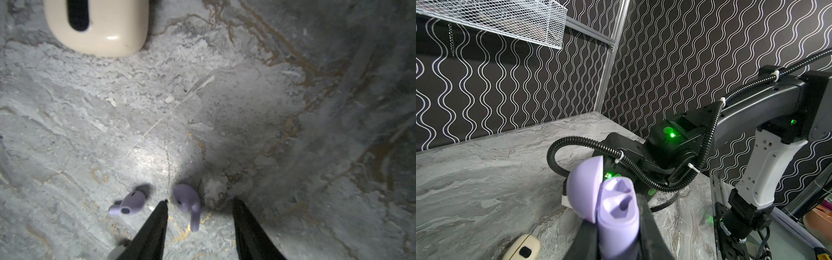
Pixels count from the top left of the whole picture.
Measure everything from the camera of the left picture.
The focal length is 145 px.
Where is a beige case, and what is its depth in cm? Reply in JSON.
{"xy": [96, 27], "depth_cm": 6.9}
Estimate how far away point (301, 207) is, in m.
0.091
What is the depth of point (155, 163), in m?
0.101
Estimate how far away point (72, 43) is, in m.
0.076
